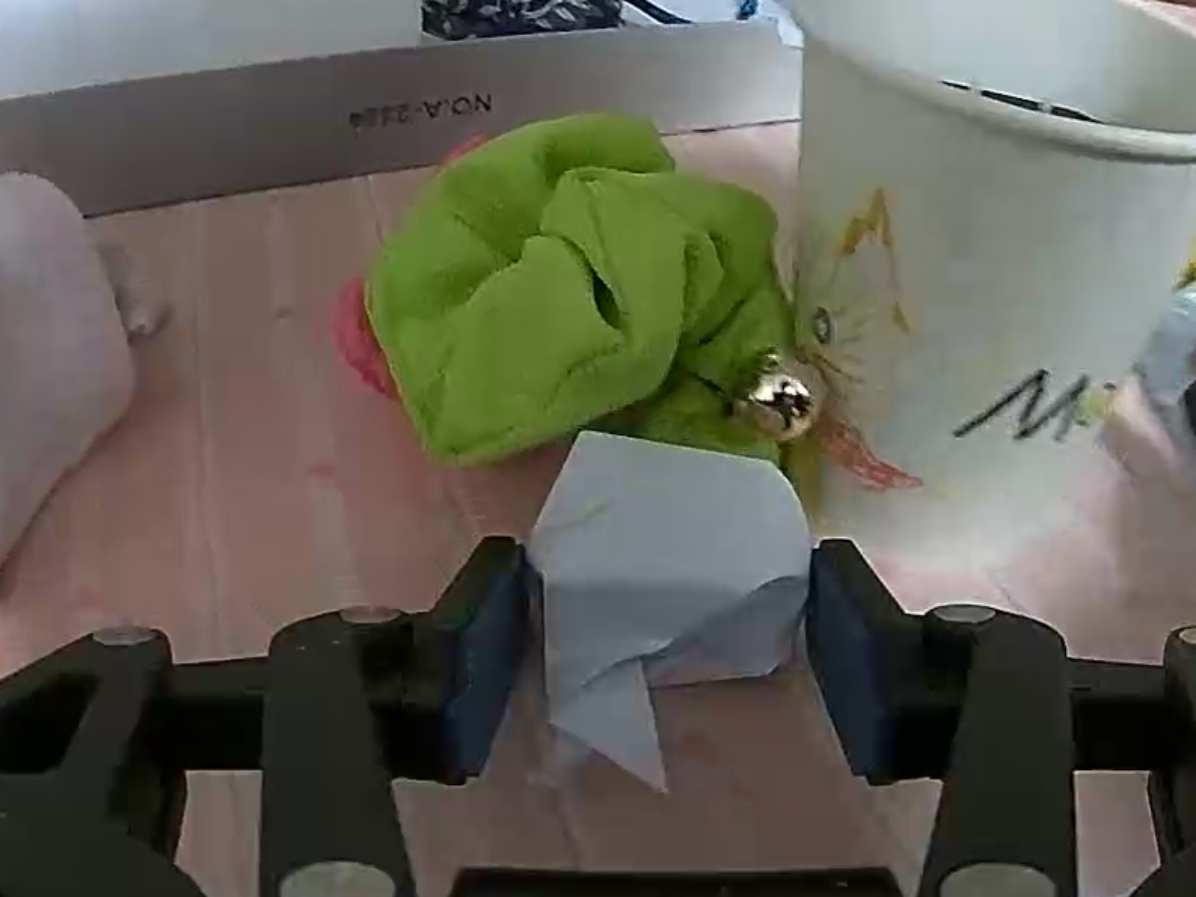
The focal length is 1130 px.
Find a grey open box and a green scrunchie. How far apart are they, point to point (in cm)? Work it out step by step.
Grey open box: pixel (273, 95), depth: about 25.9 cm
Green scrunchie: pixel (575, 291), depth: about 16.9 cm
Offset in the image plane: about 9.6 cm
Depth offset = 25.9 - 16.9 = 9.0 cm
Total distance = sqrt(offset in the image plane^2 + depth offset^2) = sqrt(9.6^2 + 9.0^2) = 13.2 cm
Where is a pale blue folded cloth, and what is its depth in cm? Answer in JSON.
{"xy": [665, 566], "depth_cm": 14.5}
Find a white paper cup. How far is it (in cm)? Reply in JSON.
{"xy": [1000, 234], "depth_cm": 14.9}
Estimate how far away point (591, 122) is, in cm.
20.7
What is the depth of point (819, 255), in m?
0.173
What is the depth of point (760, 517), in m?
0.151
